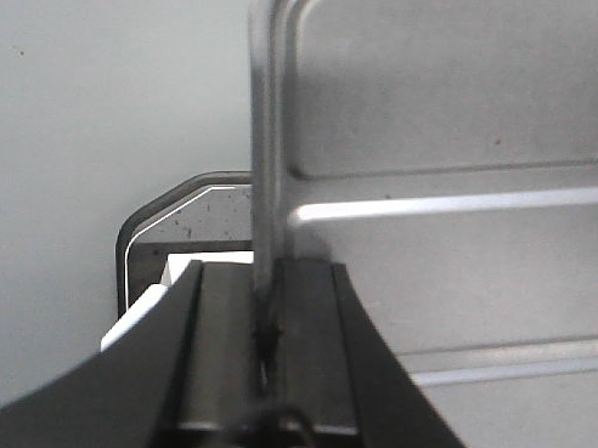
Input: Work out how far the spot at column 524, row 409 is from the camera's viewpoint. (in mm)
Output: 156mm
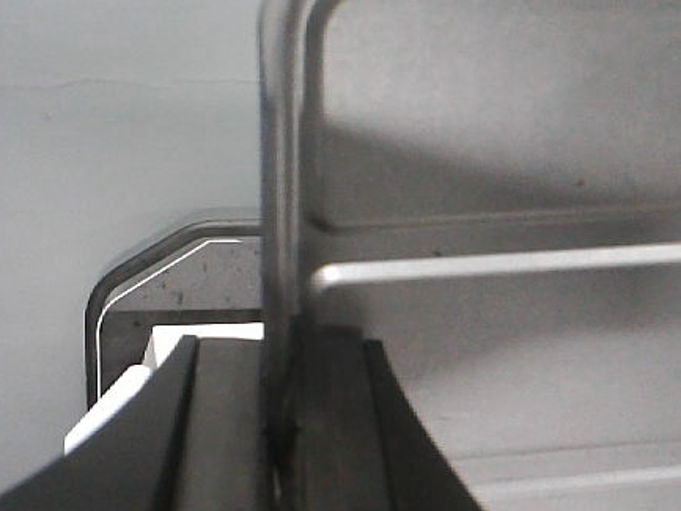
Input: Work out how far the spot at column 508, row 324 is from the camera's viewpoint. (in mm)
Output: 163mm
